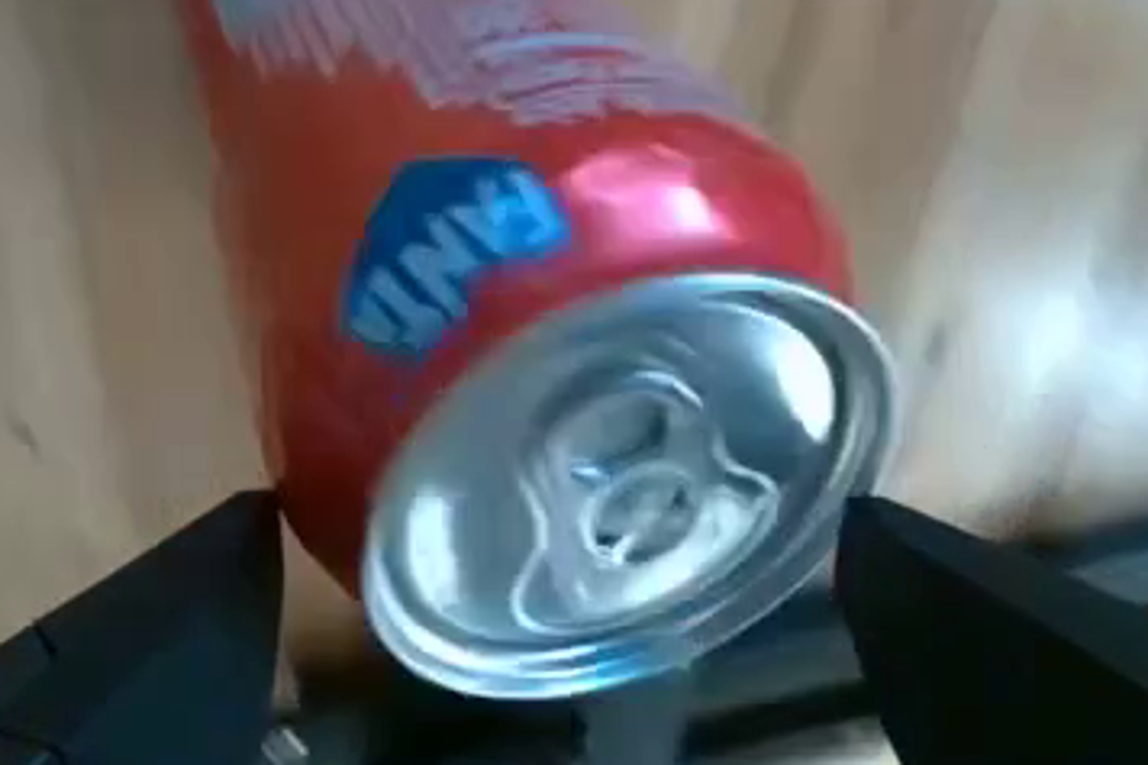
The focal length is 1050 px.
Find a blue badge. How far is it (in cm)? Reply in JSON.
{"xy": [443, 243], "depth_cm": 8.9}
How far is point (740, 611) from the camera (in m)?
0.116
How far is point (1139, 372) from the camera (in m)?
0.320
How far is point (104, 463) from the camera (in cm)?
23.0
